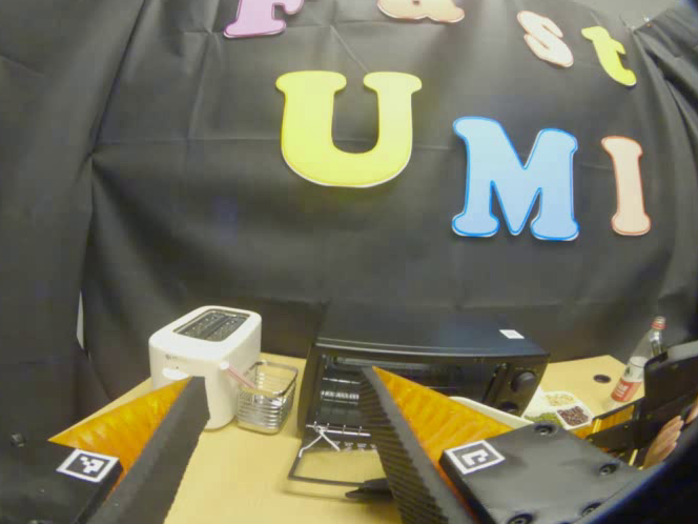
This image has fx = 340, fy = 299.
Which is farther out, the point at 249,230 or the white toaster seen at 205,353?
point at 249,230
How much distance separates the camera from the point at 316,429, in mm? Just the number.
472
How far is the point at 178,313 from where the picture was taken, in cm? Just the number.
82.8
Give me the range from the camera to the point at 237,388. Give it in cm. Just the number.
48.6
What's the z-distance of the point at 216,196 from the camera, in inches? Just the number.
30.2
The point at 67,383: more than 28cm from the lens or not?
yes
